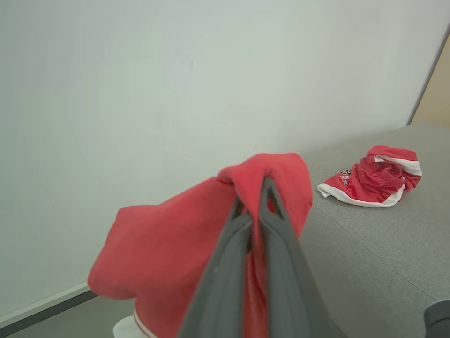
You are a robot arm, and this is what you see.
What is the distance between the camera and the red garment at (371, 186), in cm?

55.5 cm

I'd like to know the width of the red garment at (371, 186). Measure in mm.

128 mm

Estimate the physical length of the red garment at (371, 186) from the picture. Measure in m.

0.214 m

